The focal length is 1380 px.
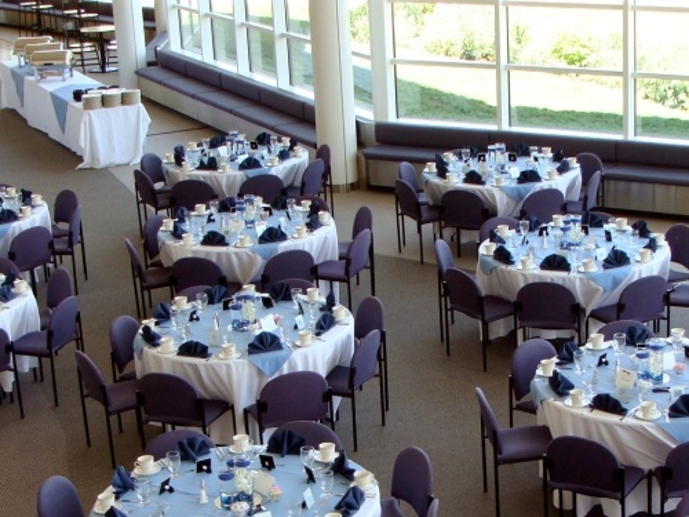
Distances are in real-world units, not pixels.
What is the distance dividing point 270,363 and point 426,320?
3071mm

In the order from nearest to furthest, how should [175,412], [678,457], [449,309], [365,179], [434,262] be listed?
[678,457] → [175,412] → [449,309] → [434,262] → [365,179]

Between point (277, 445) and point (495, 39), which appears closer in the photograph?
point (277, 445)

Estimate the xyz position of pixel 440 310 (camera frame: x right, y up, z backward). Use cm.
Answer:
(80, -44, -1153)

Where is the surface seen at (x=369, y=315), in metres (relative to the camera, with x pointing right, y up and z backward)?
(0.19, -0.41, -9.99)

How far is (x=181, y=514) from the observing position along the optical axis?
23.6ft

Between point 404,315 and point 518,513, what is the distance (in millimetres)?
3838

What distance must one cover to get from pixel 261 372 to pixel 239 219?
3095 mm

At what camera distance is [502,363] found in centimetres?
1089

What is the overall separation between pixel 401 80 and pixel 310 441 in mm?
9405

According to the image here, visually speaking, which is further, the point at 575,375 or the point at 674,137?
the point at 674,137

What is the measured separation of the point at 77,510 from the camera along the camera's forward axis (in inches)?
300

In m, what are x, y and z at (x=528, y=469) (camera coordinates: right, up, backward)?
(1.21, -1.39, -9.02)

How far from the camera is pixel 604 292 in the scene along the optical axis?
10389 mm

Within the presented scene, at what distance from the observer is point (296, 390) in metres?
8.78

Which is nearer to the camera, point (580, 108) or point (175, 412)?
point (175, 412)

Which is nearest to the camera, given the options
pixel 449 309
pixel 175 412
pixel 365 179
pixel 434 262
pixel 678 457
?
pixel 678 457

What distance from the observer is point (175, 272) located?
36.9ft

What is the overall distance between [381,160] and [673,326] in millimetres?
5560

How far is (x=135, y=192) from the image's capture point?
51.5 ft

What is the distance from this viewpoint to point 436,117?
16604 millimetres

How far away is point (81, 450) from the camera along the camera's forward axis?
32.5ft

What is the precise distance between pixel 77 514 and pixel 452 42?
9829 millimetres
